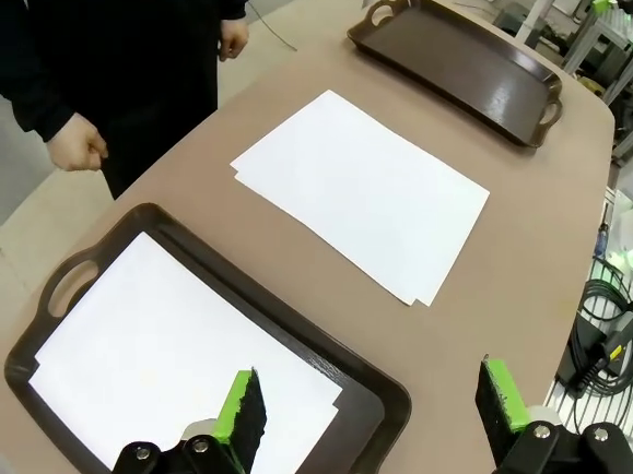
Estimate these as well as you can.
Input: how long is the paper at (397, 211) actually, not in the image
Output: 308 millimetres.
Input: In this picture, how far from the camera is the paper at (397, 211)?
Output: 516 millimetres.
